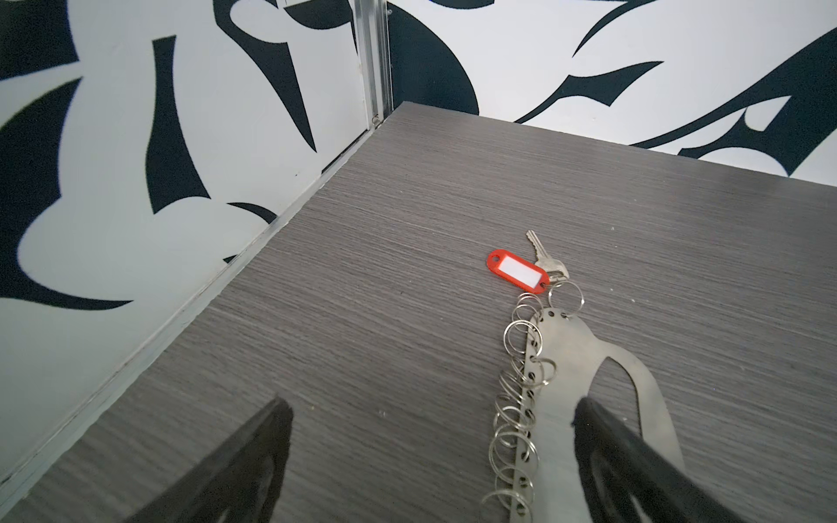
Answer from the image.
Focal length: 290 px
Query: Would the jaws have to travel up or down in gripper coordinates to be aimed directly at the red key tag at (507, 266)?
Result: down
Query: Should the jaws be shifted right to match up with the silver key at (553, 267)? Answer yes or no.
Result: Yes
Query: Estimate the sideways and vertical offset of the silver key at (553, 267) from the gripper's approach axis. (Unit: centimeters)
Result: right by 10.2, down by 3.0
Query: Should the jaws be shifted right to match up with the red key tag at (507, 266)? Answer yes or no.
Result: Yes
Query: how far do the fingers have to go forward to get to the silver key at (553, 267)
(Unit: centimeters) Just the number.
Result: 14.1
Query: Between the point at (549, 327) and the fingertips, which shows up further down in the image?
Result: The fingertips
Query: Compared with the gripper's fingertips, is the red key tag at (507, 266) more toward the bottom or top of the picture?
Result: Top
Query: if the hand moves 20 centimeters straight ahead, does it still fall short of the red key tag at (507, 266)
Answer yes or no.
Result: No
